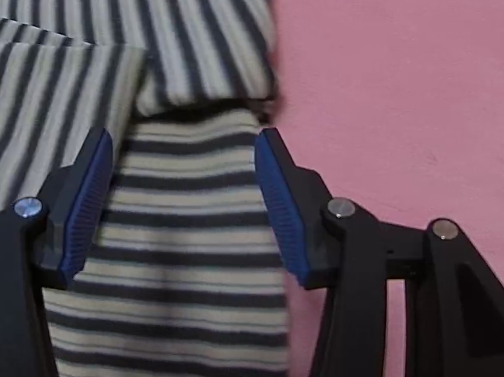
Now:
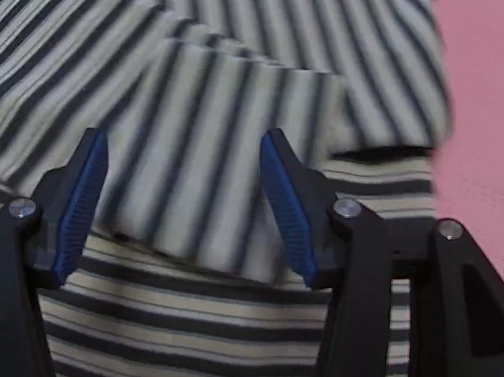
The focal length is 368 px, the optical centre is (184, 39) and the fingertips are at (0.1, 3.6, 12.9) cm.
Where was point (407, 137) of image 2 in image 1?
[214, 91]
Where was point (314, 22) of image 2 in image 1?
[134, 0]
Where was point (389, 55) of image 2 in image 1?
[207, 14]
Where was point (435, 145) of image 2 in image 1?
[251, 94]
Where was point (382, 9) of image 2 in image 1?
out of view
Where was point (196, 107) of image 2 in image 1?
[22, 93]
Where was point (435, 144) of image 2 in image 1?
[251, 94]
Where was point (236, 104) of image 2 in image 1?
[50, 85]
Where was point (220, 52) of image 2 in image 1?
[44, 44]
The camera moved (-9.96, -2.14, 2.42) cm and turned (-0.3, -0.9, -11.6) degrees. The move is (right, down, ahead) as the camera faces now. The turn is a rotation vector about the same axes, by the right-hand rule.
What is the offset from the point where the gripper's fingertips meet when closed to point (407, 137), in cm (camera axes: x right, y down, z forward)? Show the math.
Match in image 1: (214, 91)
Lens distortion: too large to triangulate
Depth ≈ 15.5 cm
Right of the camera ≈ 11.2 cm
Down from the camera ≈ 4.9 cm
Offset = (right, down, depth) − fingertips = (11.2, 4.9, 15.5) − (0.1, 3.6, 12.9) = (11.1, 1.3, 2.6) cm
Between the fingers? no
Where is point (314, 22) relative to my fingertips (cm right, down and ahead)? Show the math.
Match in image 1: (134, 0)
Lens distortion: small
Corrected for the turn = (134, 0) rotated by (0.3, 0.9, 11.6) degrees = (149, -11)
Parallax in x = 149 − 314 = -165 px
Pixels from centre = 149 − 184 = -35 px
Depth = (focal length × move right − pixels from centre × move ahead) / parallax = (368 × (-9.96) − (-35) × 2.42) / (-165) = (-3665.28 − (-84.7)) / (-165) = -3580.58 / (-165) = 21.7 cm
Right of the camera ≈ 8.1 cm
Down from the camera ≈ -1.1 cm
Offset = (right, down, depth) − fingertips = (8.1, -1.1, 21.7) − (0.1, 3.6, 12.9) = (8.0, -4.7, 8.8) cm
Between the fingers? no
